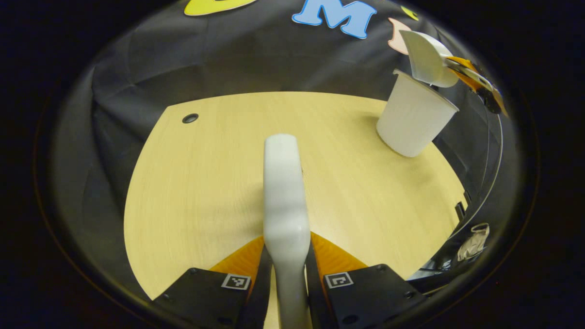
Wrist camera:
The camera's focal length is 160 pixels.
Euclidean the black cloth wall at pixel 228,56–the white broom handle at pixel 282,187 (millimeters)	583
the black cloth wall at pixel 228,56 observed depth (millimeters)	395
the bin at pixel 412,116 ↔ the wooden table at pixel 194,182 distance (millimeters)	627
nearer of the white broom handle at pixel 282,187 and the wooden table at pixel 194,182	white broom handle
